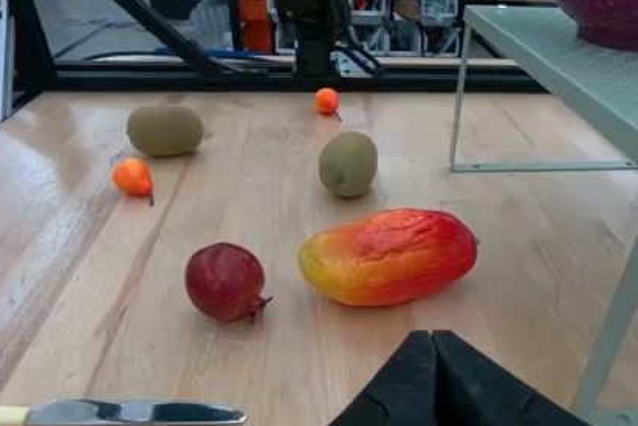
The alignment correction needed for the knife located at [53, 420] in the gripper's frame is 180 mm to the left and 110 mm down.
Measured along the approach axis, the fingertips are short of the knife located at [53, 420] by 114 mm.
